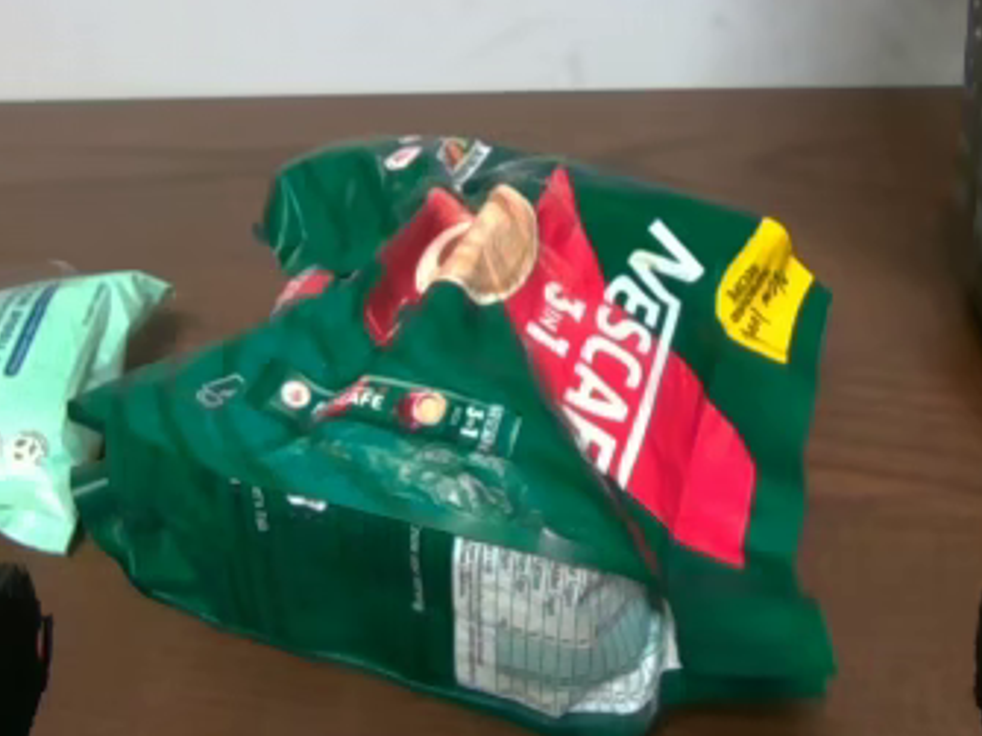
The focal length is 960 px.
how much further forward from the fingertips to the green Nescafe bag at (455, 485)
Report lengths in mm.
117 mm
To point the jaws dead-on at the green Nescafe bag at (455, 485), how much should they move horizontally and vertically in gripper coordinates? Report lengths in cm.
left by 1.3 cm / down by 7.5 cm
